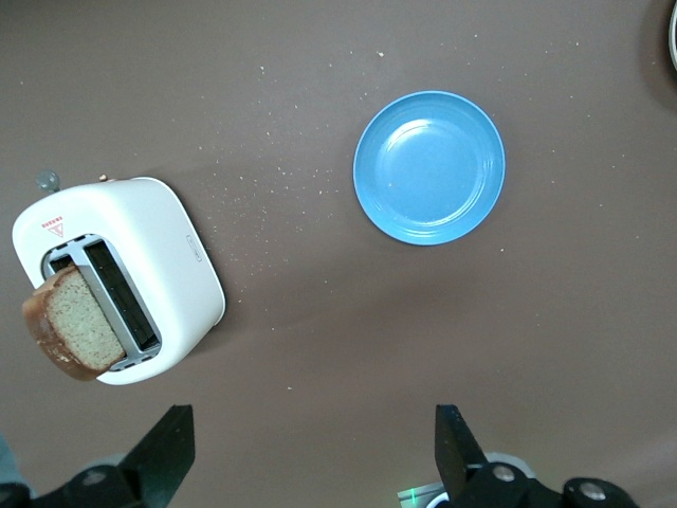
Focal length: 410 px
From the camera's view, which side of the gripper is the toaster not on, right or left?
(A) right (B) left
(A)
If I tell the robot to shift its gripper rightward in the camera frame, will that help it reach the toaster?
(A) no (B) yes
(A)
